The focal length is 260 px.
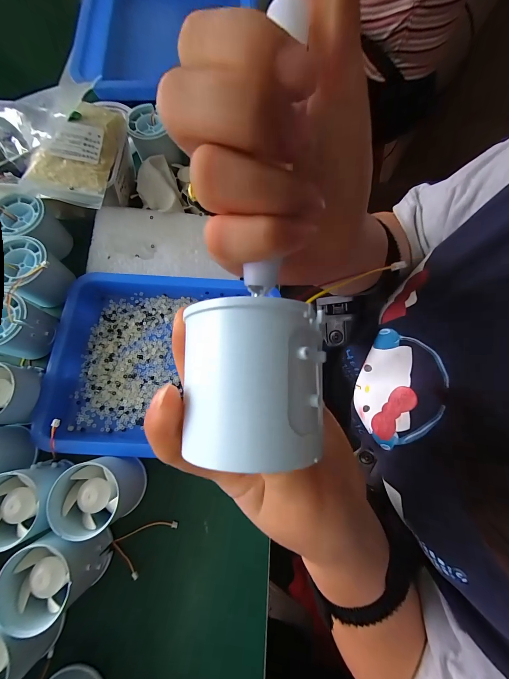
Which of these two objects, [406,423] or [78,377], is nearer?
[406,423]

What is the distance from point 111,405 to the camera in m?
0.26

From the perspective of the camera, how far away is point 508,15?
57.2 centimetres

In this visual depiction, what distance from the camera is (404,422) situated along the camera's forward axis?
183mm

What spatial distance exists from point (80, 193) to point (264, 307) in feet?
0.92

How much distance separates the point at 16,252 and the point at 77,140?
0.12 meters

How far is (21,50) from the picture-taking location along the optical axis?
0.79 m

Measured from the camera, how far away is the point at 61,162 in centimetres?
25.2

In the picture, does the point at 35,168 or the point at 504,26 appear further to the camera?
the point at 504,26

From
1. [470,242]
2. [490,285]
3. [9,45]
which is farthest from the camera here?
[9,45]

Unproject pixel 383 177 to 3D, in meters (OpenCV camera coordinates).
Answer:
(0.490, -0.616, 0.990)

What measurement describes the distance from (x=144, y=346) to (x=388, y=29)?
78.7 centimetres

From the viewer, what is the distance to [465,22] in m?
0.55

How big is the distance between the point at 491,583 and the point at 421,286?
177 millimetres

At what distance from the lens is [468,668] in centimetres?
15.0

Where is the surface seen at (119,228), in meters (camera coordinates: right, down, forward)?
(-0.150, -0.124, 0.290)

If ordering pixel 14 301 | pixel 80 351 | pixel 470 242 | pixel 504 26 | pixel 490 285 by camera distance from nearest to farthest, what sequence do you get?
pixel 490 285, pixel 470 242, pixel 14 301, pixel 80 351, pixel 504 26

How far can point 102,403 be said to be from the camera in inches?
10.15

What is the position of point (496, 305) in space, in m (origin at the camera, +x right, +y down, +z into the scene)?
(0.143, -0.020, 0.154)

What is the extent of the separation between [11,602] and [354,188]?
1.100ft

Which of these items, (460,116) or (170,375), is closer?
(170,375)

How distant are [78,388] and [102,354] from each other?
0.04 meters

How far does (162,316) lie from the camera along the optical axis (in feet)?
0.93
